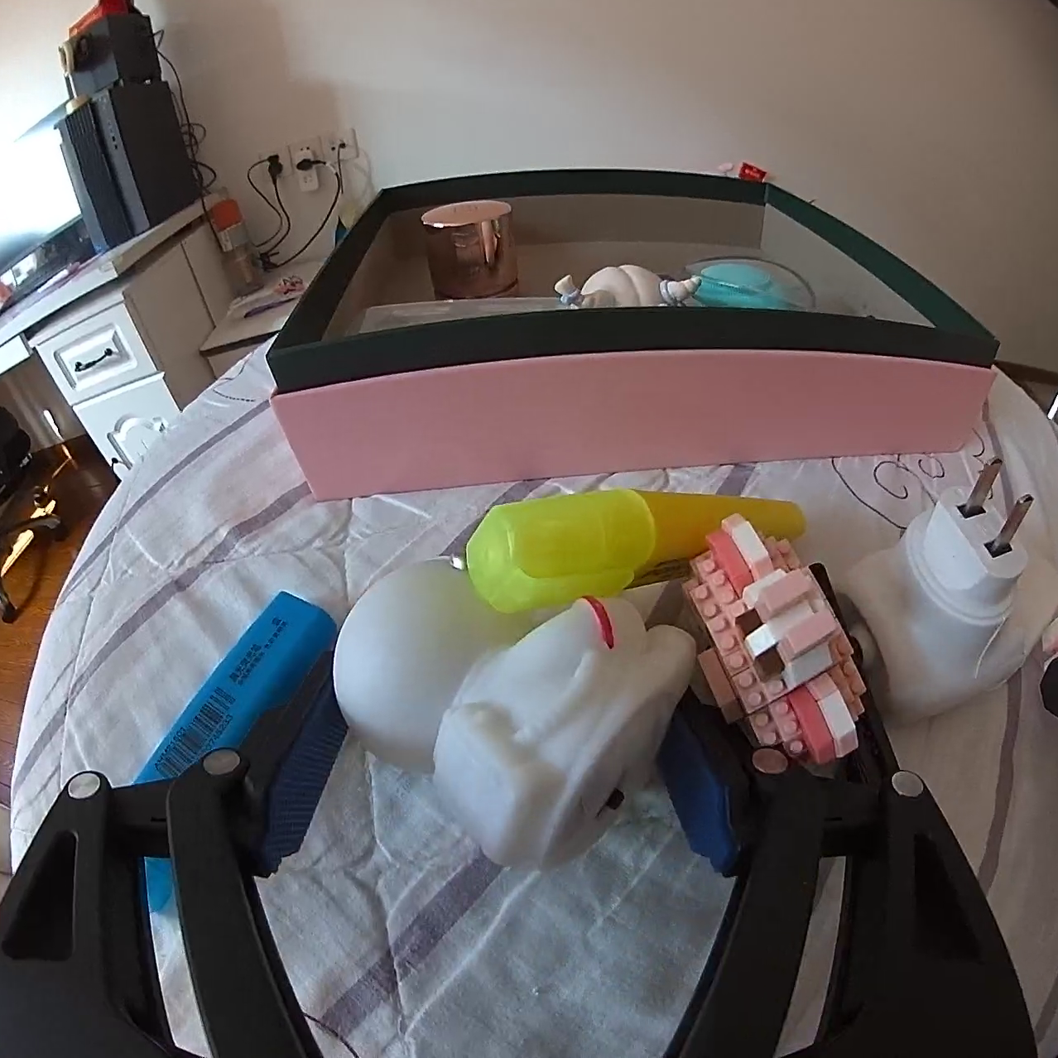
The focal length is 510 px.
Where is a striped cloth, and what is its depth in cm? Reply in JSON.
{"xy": [417, 947], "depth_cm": 8.0}
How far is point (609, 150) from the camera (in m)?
1.009
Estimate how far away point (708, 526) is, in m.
0.100
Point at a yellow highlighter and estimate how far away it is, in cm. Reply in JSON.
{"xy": [545, 551], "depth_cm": 8.5}
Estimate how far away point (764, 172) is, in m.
1.002
